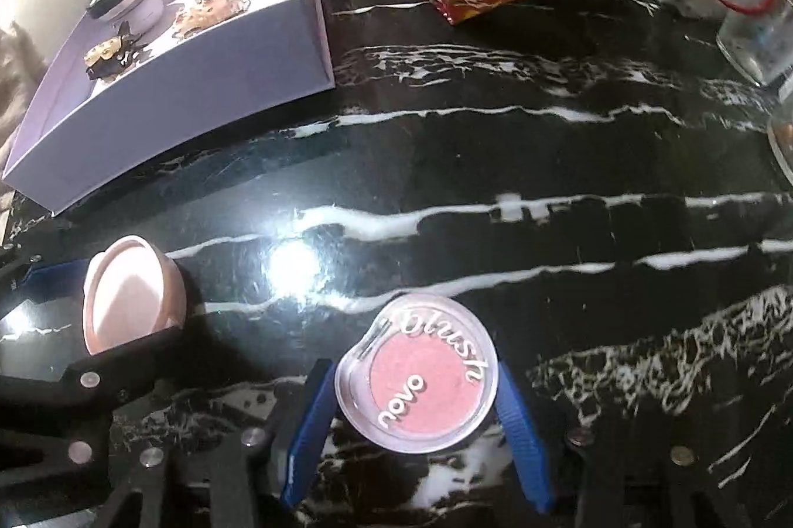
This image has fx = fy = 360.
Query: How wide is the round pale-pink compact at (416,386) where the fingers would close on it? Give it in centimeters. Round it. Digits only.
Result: 5
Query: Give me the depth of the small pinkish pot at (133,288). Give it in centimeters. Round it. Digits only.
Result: 12
